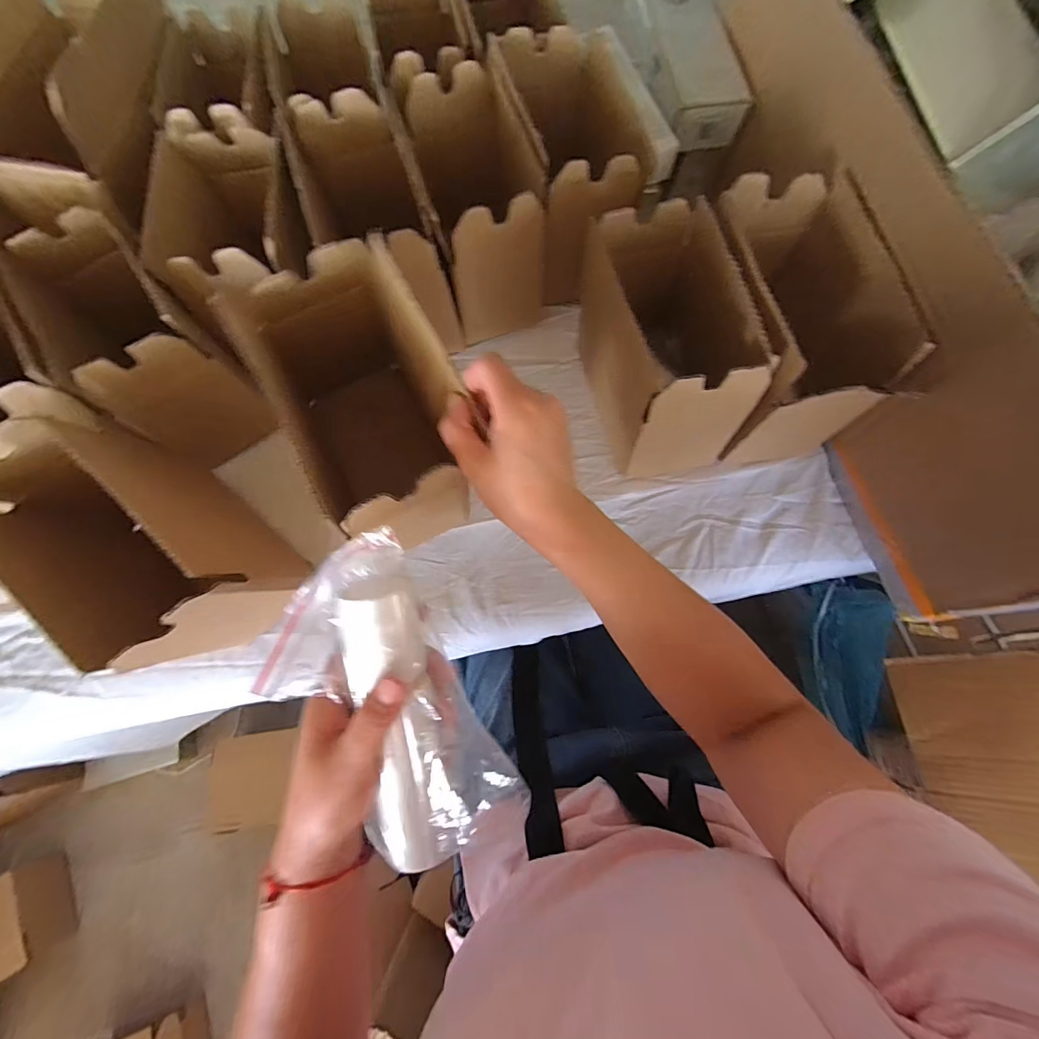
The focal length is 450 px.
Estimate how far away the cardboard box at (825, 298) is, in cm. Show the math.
Opposite edges: (815, 170), (815, 450)
True size ≈ 26.4 cm
Size in pixels = 450 - 170 = 280 px
Distance = focal length × true size / size in pixels = 450 × 26.4 / 280 = 42.4 cm
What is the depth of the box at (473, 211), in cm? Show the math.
Opposite edges: (446, 51), (526, 327)
True size ≈ 30.9 cm
Size in pixels = √((526 - 446)² + (327 - 51)²) = 287 px
Distance = focal length × true size / size in pixels = 450 × 30.9 / 287 = 48.4 cm
